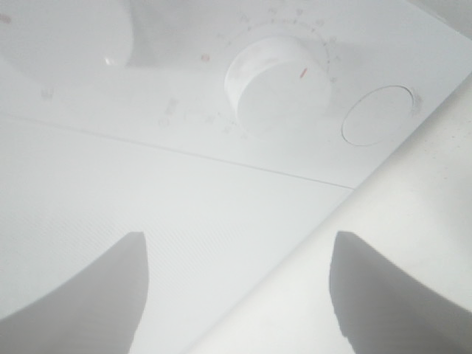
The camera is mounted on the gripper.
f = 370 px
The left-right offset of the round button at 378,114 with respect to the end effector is 6.8cm right.
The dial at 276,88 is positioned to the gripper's right.
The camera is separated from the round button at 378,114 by 17.4cm.
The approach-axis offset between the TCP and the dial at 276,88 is 2.7cm.
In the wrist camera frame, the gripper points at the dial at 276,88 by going up.
